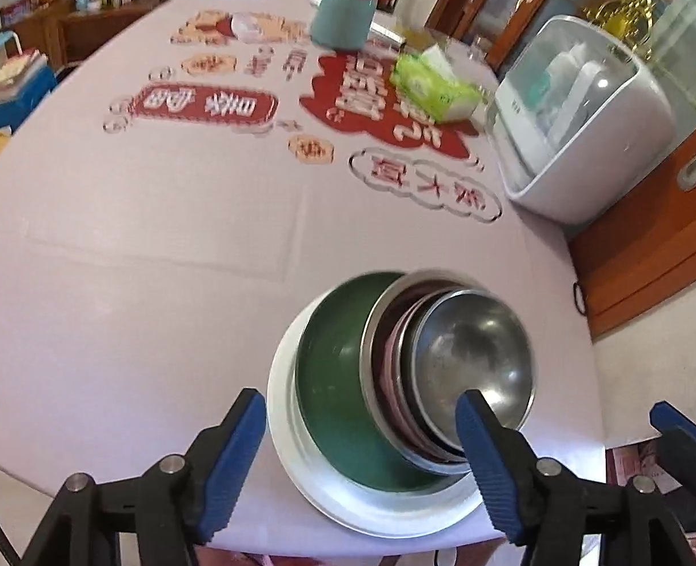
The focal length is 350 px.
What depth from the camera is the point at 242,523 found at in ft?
0.68

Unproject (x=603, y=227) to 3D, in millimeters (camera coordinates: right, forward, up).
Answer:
(396, 438, 94)

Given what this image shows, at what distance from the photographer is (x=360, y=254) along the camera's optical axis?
0.35 metres

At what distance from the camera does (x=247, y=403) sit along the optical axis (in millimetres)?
99

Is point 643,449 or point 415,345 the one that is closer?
point 415,345

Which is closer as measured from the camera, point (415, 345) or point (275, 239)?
point (415, 345)

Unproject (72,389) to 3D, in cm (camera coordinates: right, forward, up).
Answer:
(-22.5, 21.1, -8.1)

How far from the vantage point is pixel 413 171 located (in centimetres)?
44.1

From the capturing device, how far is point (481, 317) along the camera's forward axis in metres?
0.23

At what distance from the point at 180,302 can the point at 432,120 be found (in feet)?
1.54

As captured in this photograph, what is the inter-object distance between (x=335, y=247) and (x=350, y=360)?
0.442 feet

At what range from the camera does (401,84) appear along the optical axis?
0.53 m

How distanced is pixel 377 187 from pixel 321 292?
16.1 cm

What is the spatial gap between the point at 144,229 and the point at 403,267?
263 millimetres

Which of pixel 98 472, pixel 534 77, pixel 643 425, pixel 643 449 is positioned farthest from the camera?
pixel 643 449

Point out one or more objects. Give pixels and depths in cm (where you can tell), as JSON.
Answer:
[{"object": "wider steel bowl", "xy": [379, 342], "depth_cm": 22.0}, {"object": "green tissue pack", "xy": [436, 88], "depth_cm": 48.9}, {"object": "white plate", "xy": [296, 451], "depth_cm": 22.7}, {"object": "small steel bowl", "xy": [474, 359], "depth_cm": 22.7}, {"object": "green bowl", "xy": [336, 399], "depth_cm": 23.0}, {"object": "clear lid", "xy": [600, 77]}]

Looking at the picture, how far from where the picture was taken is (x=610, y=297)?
15.45 inches

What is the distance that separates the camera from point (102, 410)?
213mm
